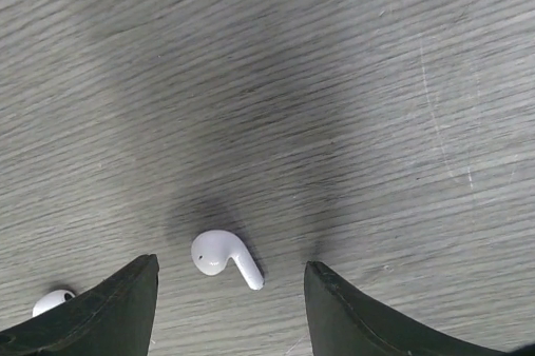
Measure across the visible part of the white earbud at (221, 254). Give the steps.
Real size ≈ 2.5 cm
Edges: (192, 245), (256, 265)
Apparent size = sqrt((256 - 192)^2 + (265 - 245)^2) = 67 px
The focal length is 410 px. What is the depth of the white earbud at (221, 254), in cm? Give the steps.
Distance from the camera = focal length * real size / apparent size = 410 * 2.5 / 67 = 15.3 cm
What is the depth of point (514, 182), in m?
0.128
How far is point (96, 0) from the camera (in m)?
0.122
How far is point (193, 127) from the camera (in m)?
0.135
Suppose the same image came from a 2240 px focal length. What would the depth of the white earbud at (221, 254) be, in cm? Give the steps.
Distance from the camera = focal length * real size / apparent size = 2240 * 2.5 / 67 = 83.6 cm
